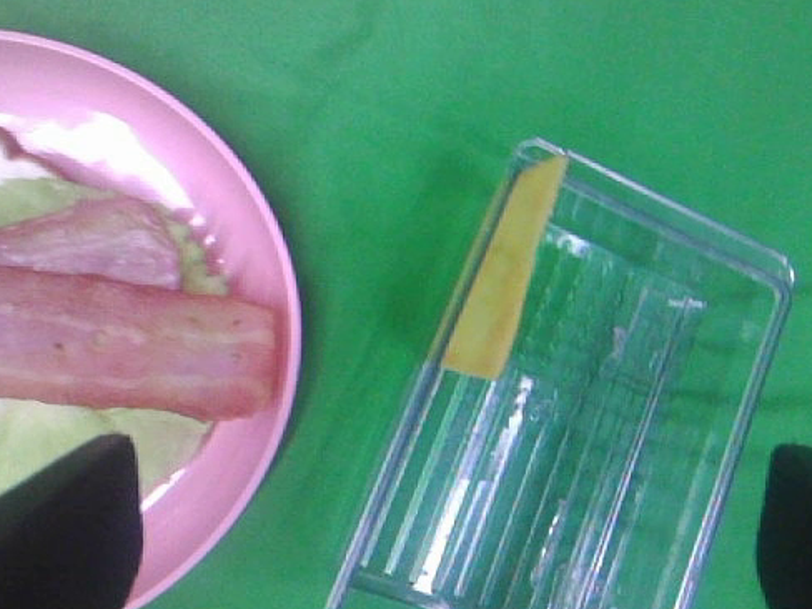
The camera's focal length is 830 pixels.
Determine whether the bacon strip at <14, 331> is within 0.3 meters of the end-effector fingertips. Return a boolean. true
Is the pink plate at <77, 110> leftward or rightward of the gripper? left
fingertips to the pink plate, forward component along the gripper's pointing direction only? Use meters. 0.205 meters
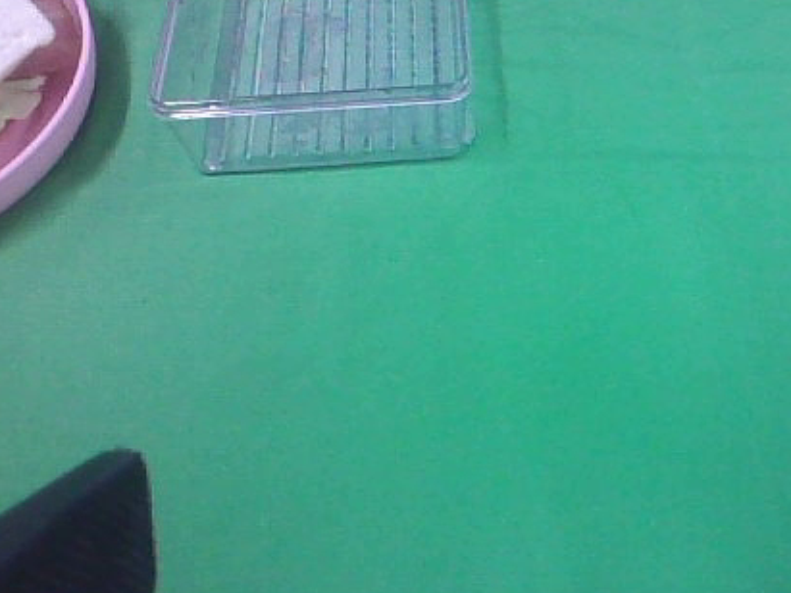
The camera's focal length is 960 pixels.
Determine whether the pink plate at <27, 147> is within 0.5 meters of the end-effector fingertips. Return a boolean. true
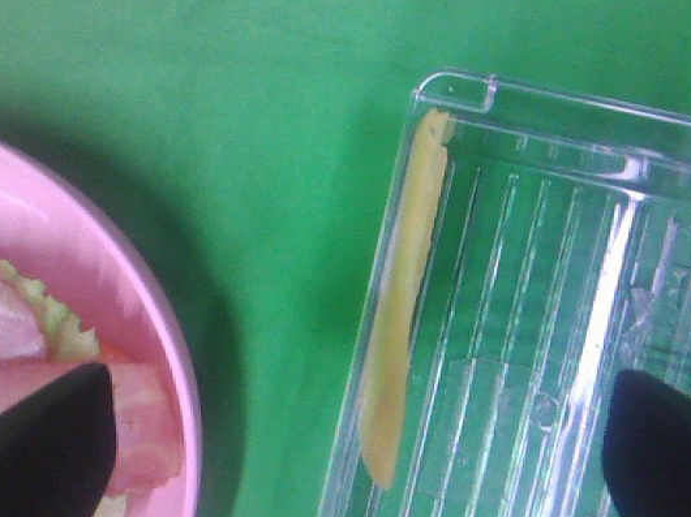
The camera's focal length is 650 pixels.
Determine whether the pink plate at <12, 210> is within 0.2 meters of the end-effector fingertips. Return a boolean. true
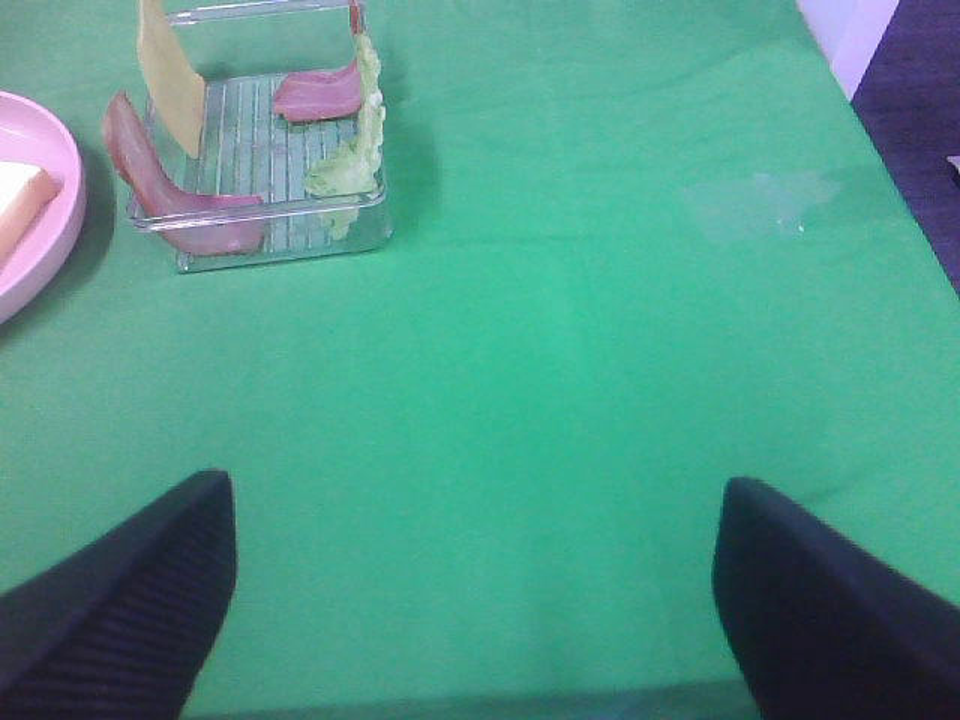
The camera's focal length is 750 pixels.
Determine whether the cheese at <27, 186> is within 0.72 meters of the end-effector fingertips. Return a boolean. true
